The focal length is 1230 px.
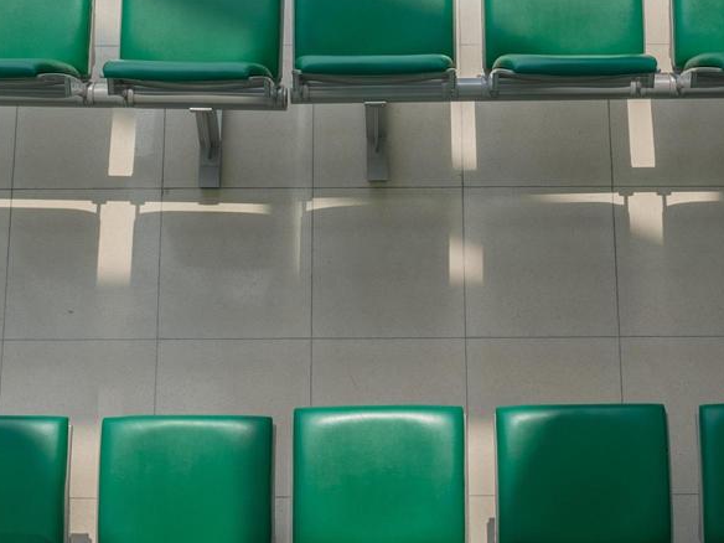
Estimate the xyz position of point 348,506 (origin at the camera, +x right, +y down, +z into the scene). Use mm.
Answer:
(-38, 720, 3826)

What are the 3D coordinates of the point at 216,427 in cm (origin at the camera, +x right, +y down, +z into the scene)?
(-45, 48, 388)

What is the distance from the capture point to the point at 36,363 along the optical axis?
4294 mm

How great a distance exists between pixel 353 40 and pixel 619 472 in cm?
171

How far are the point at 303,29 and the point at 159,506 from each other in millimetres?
1679

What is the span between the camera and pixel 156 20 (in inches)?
169

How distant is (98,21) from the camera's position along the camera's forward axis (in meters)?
4.60

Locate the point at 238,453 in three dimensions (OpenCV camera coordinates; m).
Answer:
(-0.38, 0.56, 3.86)

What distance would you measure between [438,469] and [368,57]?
1.30 meters

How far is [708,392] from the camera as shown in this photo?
13.9ft

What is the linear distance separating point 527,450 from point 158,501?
3.78ft

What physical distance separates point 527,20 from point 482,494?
1.65 meters

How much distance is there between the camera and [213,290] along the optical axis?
14.2 feet

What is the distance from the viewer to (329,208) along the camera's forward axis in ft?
14.3

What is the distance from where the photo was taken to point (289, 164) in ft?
14.5

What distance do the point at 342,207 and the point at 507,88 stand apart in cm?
77

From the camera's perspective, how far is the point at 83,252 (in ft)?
14.3

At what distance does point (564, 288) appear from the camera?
4.30 metres
